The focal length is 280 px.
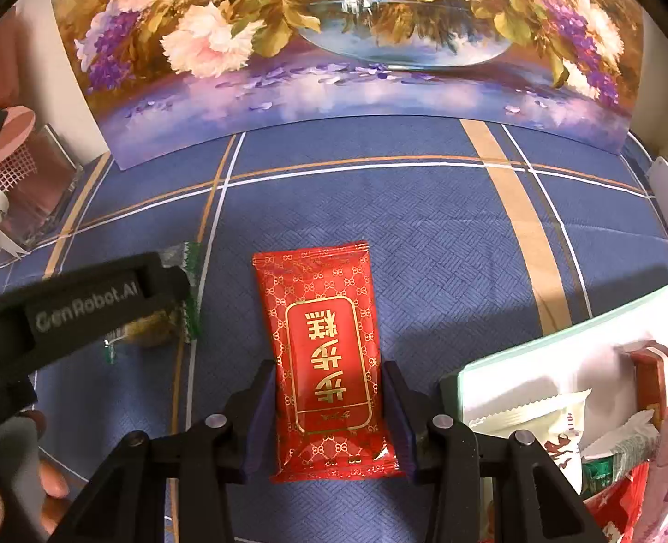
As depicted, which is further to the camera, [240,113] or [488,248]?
[240,113]

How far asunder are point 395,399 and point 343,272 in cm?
6.8

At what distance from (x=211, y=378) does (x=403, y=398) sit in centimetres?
9.8

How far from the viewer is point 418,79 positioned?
18.8 centimetres

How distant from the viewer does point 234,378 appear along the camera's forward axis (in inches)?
5.07

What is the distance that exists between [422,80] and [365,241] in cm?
15.6

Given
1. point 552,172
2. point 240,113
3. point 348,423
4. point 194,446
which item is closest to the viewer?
point 194,446

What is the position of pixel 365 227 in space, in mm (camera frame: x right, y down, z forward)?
(18, -26, 163)

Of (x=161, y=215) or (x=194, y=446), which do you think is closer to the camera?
(x=194, y=446)

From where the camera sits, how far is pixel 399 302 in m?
0.139

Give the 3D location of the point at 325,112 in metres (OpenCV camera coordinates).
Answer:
(-0.006, -0.137, 0.217)

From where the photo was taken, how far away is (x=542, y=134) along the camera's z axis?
0.201 meters

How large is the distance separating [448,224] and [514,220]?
0.050 m

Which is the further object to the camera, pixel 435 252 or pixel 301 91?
pixel 301 91

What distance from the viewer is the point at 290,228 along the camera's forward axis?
0.552 feet

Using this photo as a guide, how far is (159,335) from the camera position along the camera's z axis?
0.134m

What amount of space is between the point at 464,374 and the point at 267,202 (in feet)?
0.503

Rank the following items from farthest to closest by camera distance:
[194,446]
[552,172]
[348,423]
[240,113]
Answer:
[240,113] → [552,172] → [348,423] → [194,446]

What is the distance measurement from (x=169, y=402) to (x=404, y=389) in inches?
4.87

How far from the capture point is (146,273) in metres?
0.076

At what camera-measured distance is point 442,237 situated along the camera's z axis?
154mm

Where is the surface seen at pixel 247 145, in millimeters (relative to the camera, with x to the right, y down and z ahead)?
(-72, -109, 218)

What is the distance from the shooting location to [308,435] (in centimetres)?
10.7
